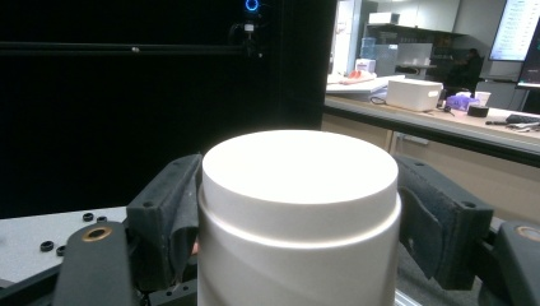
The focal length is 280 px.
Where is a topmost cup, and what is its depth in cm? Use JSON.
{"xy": [299, 211], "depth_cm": 6.4}
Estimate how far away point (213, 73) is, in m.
1.274
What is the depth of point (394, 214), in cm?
7.8
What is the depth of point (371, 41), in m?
4.555
